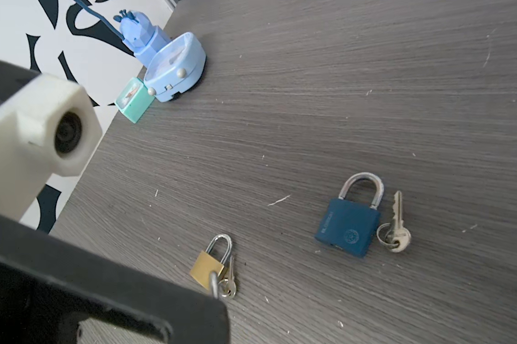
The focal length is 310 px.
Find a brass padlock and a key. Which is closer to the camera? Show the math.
Brass padlock: at (207, 265), depth ≈ 30.1 cm
Key: at (399, 237), depth ≈ 21.3 cm
Compare the depths: 21.3 < 30.1
Closer: key
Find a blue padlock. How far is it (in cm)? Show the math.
Position in the image: (350, 222)
Opposite edges: (339, 247), (371, 173)
Size in the image = √((371 − 339)² + (247 − 173)²) = 81 px
Real size ≈ 6.4 cm
Distance from the camera = focal length × real size ÷ size in the image = 310 × 6.4 ÷ 81 = 24.5 cm
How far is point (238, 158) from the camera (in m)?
0.35
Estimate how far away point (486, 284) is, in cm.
18.1
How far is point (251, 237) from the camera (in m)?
0.29
